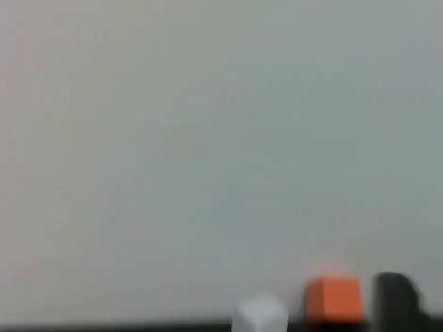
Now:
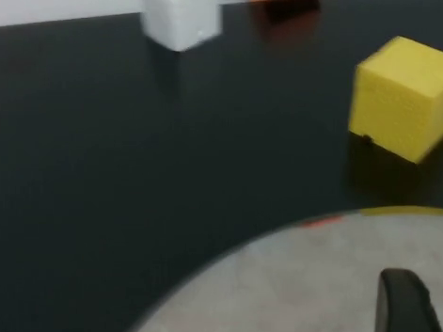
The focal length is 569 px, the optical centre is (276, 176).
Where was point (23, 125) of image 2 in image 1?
out of view
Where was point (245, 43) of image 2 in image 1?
out of view
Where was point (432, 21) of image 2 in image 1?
out of view
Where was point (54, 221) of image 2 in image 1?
out of view
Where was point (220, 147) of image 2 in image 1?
out of view
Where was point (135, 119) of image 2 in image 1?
out of view
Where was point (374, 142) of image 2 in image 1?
out of view
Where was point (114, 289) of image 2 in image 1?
out of view
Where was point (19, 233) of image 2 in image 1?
out of view
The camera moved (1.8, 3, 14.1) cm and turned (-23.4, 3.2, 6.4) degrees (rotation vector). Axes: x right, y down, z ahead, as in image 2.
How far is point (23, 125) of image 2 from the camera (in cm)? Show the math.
Match in image 1: out of view, so can't triangulate
Estimated depth ≈ 26.3 cm
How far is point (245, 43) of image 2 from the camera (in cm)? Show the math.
Match in image 1: out of view, so can't triangulate
Estimated depth ≈ 33.6 cm
